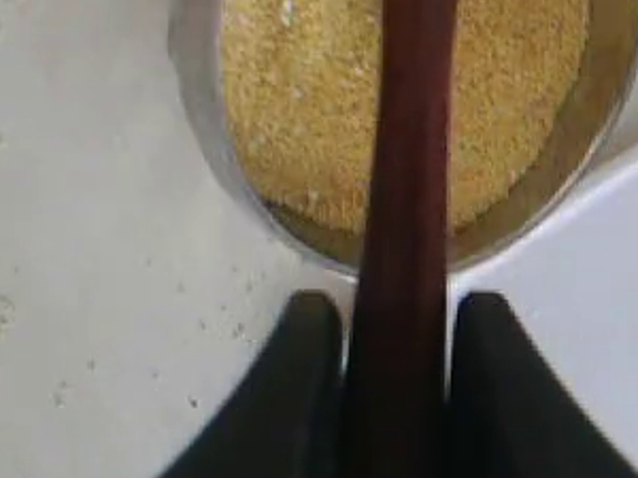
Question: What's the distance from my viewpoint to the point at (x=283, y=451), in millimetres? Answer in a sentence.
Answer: The camera is separated from the point at (x=283, y=451) by 86 millimetres.

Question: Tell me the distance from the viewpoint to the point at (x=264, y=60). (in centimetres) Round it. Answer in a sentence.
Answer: The point at (x=264, y=60) lies at roughly 25 centimetres from the camera.

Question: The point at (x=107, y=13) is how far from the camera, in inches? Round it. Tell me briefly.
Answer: The depth of the point at (x=107, y=13) is 11 inches.

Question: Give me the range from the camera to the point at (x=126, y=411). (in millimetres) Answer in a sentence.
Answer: The camera is separated from the point at (x=126, y=411) by 322 millimetres.

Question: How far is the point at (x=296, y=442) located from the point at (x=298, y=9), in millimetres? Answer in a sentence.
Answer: The actual distance between the point at (x=296, y=442) and the point at (x=298, y=9) is close to 181 millimetres.

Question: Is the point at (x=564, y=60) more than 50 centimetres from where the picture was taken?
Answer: nope

